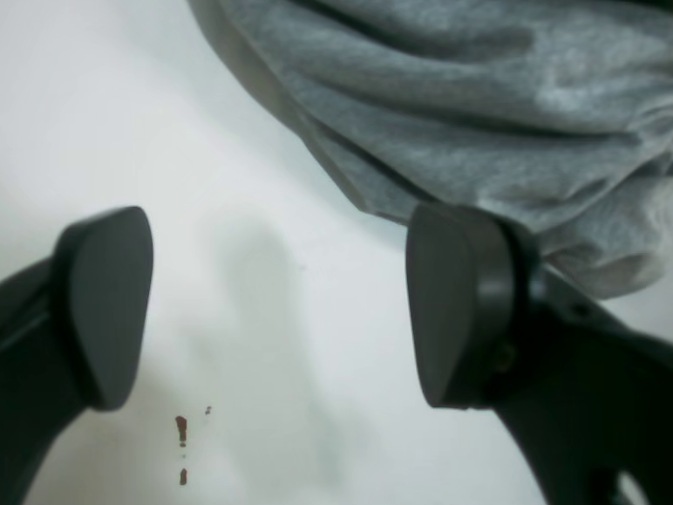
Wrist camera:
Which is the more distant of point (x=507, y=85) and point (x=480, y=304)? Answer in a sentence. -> Point (x=507, y=85), it's more distant.
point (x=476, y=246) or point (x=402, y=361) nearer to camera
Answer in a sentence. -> Point (x=476, y=246) is closer.
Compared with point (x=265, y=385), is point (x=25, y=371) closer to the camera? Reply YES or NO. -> YES
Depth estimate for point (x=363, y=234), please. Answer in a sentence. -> I'd estimate 7.8in.
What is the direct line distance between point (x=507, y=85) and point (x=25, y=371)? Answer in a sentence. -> I'd say 6.4in.
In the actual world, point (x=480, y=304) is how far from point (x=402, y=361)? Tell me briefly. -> Approximately 4.3in.
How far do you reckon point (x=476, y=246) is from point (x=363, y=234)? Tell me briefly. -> About 4.7in.
